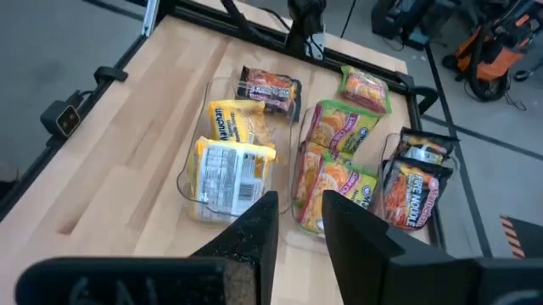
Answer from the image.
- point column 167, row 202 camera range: 45.6 cm
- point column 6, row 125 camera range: 128.5 cm
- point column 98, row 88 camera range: 54.8 cm
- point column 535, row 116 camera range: 269.1 cm
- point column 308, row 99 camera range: 69.4 cm
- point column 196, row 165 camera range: 40.6 cm
